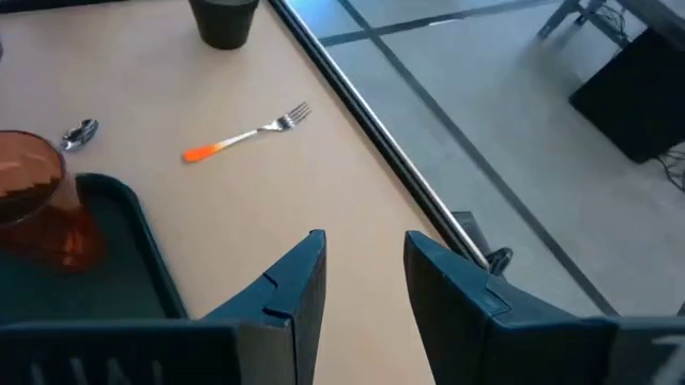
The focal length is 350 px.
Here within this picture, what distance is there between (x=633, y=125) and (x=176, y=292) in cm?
278.9

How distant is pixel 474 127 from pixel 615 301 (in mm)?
1129

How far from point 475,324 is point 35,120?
608 millimetres

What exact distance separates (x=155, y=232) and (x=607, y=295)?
2.032 m

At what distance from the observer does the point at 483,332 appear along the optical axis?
0.060m

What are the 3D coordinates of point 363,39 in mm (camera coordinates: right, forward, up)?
(139, 2193, 981)

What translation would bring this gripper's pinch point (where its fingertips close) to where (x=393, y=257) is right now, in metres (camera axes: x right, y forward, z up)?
(0.063, 0.386, -0.072)

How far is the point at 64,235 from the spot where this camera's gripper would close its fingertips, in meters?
0.330

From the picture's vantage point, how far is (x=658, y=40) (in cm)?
193.4

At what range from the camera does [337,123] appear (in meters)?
0.593

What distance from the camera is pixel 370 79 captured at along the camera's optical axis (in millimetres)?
2013

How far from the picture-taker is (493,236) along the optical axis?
1.673m

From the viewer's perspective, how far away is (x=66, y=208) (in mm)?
291

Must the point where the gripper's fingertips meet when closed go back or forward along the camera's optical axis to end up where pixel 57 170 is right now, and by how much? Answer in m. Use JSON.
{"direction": "forward", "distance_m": 0.199}

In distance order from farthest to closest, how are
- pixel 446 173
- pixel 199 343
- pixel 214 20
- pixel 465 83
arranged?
pixel 465 83, pixel 446 173, pixel 214 20, pixel 199 343

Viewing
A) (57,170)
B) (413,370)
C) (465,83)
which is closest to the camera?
(57,170)

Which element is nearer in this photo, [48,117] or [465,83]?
[48,117]

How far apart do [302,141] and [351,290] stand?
0.245 m

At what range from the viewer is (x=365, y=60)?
2.093 meters

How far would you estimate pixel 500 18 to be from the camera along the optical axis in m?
2.763

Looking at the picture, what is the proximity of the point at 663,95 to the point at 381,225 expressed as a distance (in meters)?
2.453

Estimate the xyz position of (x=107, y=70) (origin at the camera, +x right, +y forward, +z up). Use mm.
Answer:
(-364, 534, 192)

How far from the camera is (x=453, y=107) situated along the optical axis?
2071 millimetres

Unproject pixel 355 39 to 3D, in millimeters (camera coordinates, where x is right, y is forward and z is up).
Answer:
(91, 2175, 973)

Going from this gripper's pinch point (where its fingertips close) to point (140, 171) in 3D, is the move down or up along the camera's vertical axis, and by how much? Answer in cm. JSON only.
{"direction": "up", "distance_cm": 4.8}

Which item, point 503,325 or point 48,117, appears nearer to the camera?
point 503,325

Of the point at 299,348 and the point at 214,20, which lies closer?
the point at 299,348
